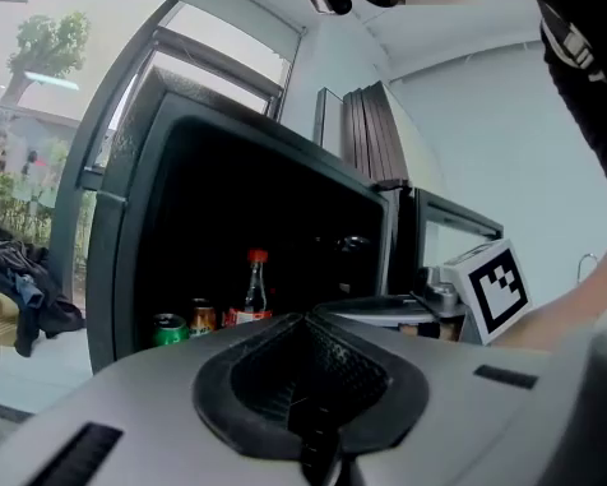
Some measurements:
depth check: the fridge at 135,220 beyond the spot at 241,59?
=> no
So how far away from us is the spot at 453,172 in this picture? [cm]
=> The camera is 113.6 cm from the spot at 453,172.
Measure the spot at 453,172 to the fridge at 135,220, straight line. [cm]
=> About 165.8 cm, straight-line.
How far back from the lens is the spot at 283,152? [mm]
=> Maybe 166 mm.
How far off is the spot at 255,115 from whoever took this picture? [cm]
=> It's about 14.2 cm away.
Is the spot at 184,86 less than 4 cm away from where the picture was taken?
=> no
